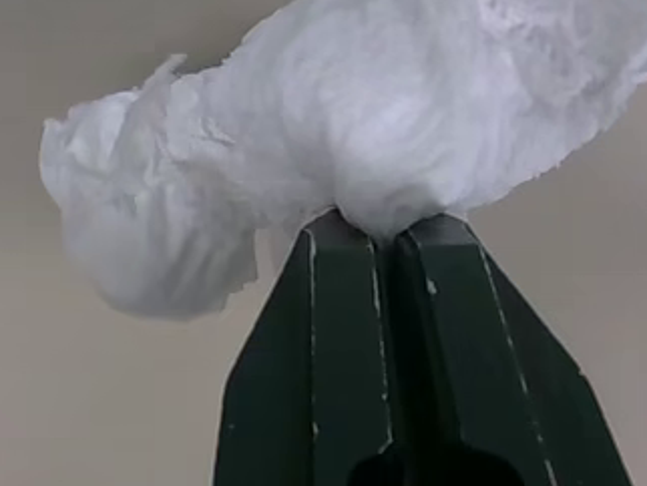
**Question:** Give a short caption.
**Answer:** Dark gripper with crumpled white material

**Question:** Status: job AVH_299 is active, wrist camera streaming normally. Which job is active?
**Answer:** The active job is AVH_299.

**Question:** How far away does the crumpled white paper located at (374, 99) sit from the point where this was shot?
**Answer:** 8.7 cm

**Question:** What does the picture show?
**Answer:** A dark gripper with worn edges is at a crumpled, white, tissue-like material against a plain beige-grey background.

